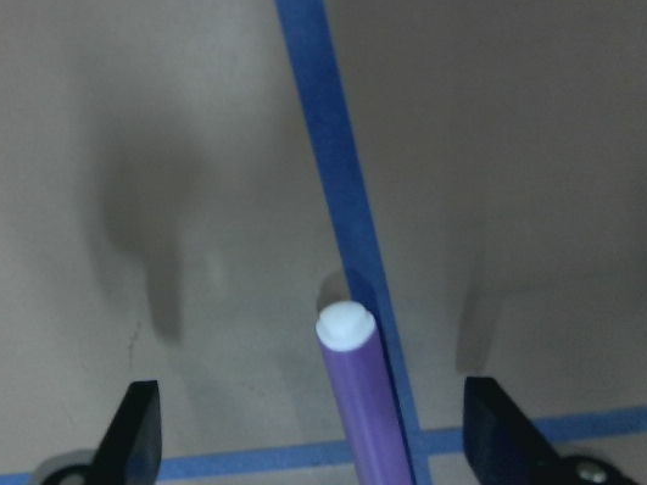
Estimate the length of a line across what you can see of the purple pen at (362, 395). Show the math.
True size ~ 1.5 cm
Opposite edges: (337, 403), (391, 388)
Size in pixels = sqrt((391 - 337)**2 + (403 - 388)**2) = 56 px
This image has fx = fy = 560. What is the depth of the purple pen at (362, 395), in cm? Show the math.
Distance from the camera = focal length * true size / size in pixels = 560 * 1.5 / 56 = 15.0 cm
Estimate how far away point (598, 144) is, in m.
0.127
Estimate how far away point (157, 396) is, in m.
0.143
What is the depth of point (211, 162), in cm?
13.9
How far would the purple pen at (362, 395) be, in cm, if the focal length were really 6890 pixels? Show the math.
Distance from the camera = focal length * true size / size in pixels = 6890 * 1.5 / 56 = 184.6 cm
